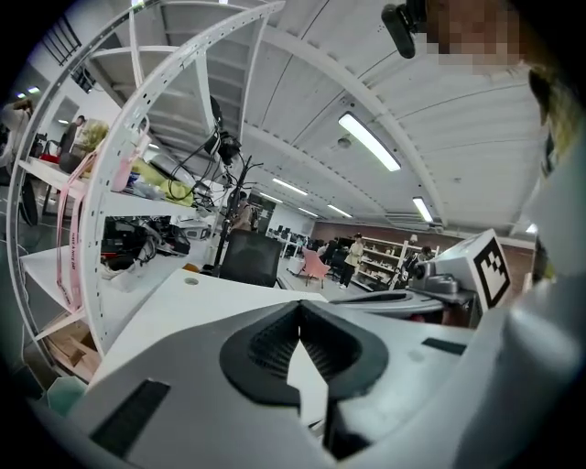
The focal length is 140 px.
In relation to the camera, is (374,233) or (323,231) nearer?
(374,233)

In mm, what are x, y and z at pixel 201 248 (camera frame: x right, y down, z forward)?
(-1030, 177, 1354)

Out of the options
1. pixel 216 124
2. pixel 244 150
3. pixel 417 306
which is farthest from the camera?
pixel 244 150

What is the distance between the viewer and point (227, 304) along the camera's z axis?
437mm

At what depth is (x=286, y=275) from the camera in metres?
3.630

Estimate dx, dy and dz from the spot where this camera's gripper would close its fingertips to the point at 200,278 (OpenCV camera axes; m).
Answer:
(-0.429, 0.147, 0.417)

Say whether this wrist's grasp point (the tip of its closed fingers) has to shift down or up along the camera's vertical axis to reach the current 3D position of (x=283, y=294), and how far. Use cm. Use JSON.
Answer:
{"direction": "down", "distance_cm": 27.3}

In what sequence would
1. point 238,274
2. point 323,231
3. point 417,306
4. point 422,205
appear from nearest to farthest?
point 417,306, point 238,274, point 422,205, point 323,231

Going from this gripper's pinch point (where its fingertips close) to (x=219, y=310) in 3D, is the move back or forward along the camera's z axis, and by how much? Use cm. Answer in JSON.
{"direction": "forward", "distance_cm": 27.6}

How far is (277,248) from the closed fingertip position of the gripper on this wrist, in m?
1.213

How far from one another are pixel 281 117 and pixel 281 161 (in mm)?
1524

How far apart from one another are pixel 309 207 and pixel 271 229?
5.084 ft

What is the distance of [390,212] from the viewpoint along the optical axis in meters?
4.148

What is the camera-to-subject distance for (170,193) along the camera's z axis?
0.472 m

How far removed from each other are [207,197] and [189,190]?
870 millimetres

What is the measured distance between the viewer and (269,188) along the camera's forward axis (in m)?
4.563

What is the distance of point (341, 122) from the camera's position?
137.3cm

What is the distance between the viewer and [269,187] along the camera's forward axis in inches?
179.40

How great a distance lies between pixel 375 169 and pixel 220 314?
10.755 ft

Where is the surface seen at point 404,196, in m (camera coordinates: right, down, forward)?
(2.747, -0.916, 2.929)

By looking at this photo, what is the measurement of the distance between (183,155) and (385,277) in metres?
5.153

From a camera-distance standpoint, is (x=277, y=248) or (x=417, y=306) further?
(x=277, y=248)

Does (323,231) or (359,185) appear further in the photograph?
(323,231)

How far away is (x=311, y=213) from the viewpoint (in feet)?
16.376

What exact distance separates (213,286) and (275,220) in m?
4.360

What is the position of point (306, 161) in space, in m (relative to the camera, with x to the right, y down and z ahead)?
(0.244, -1.619, 2.953)

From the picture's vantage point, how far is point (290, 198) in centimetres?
476.0
